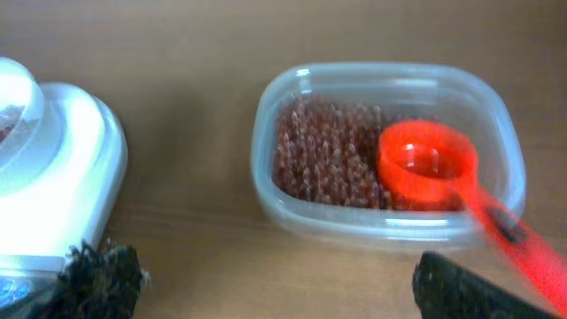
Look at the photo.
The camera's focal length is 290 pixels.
### Distance, the red scoop @ (430,164) to the point at (407,175)? Answer in a sentence.
It comes to 42 millimeters.

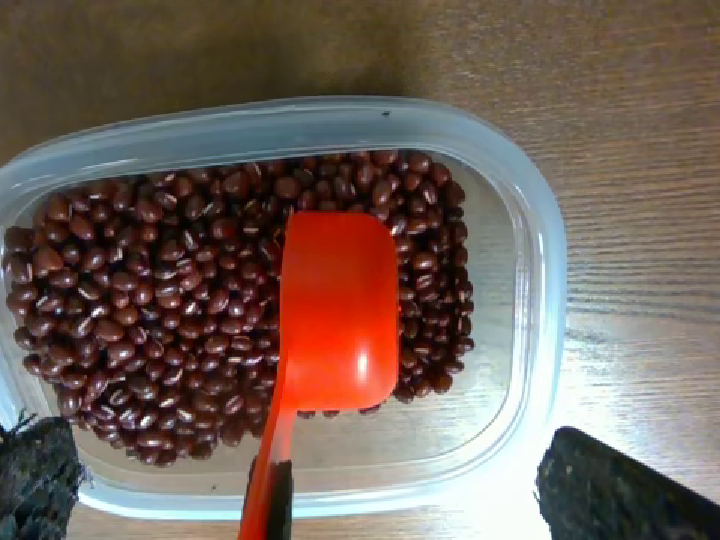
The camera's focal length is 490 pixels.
### Distance, the beans @ (140,330) to the scoop @ (335,314)? Answer in a sentence.
It comes to 62 millimeters.

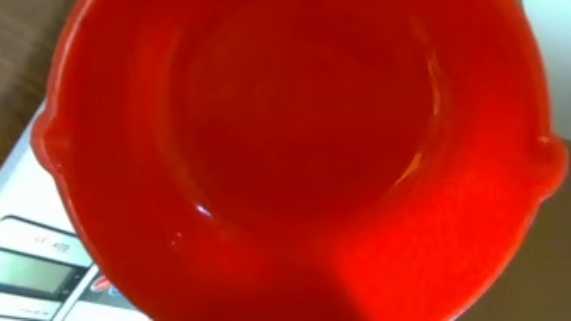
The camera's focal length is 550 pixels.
### Distance, the point at (527,95) to the point at (53,238)? Answer in a sentence.
It comes to 258 millimeters.

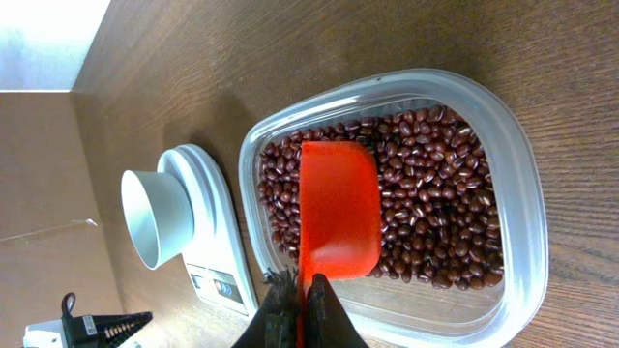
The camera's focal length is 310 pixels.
### Distance, the point at (519,101) to the scoop @ (337,209)? Answer in a sentence.
It comes to 113 millimeters.

